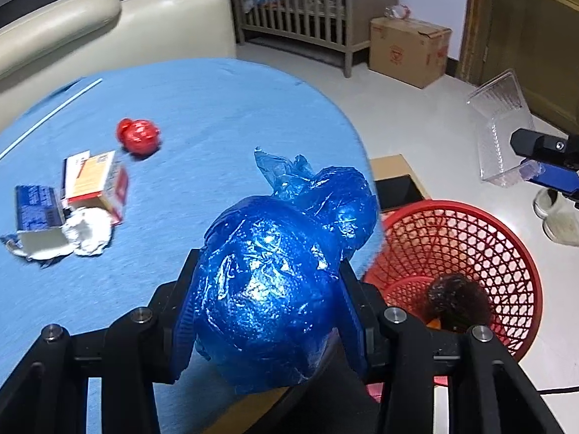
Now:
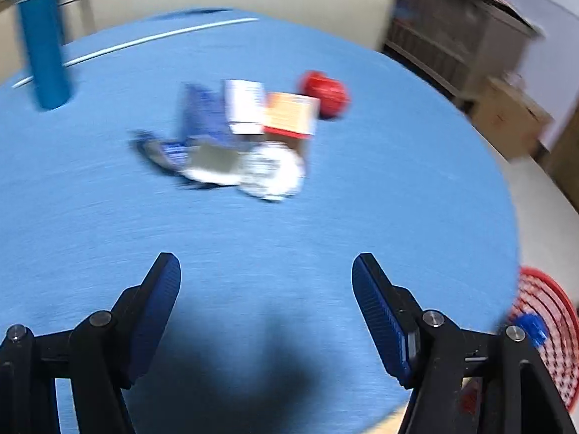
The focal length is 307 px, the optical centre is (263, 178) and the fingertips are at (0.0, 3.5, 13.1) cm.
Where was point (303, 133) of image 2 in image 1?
[99, 191]
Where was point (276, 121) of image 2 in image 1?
[79, 190]
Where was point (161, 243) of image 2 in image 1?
[36, 314]
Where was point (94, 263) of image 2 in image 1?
[3, 342]
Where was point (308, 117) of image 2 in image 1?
[106, 174]
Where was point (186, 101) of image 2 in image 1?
[18, 201]
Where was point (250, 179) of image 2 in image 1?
[76, 244]
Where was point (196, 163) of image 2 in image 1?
[35, 248]
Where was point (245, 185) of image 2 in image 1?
[76, 249]
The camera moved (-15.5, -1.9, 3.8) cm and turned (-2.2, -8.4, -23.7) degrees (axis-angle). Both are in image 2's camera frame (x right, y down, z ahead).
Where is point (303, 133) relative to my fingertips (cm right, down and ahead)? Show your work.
Same point in image 1: (99, 191)
Lens distortion: too large to triangulate
Estimated depth ≈ 27.6 cm
Right of the camera = (x - centre x) × depth / focal length = (303 - 263) × 27.6 / 307 = 3.6 cm
Down from the camera = (y - centre y) × depth / focal length = (133 - 178) × 27.6 / 307 = -4.0 cm
Offset = (right, down, depth) - fingertips = (3.6, -4.0, 27.6) - (0.0, 3.5, 13.1) = (3.6, -7.5, 14.5) cm
Between the fingers? no
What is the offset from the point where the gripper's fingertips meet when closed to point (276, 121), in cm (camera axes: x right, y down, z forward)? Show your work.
Same point in image 1: (79, 190)
Lens distortion: too large to triangulate
Estimated depth ≈ 28.3 cm
Right of the camera = (x - centre x) × depth / focal length = (276 - 263) × 28.3 / 307 = 1.2 cm
Down from the camera = (y - centre y) × depth / focal length = (121 - 178) × 28.3 / 307 = -5.3 cm
Offset = (right, down, depth) - fingertips = (1.2, -5.3, 28.3) - (0.0, 3.5, 13.1) = (1.2, -8.8, 15.2) cm
Between the fingers? no
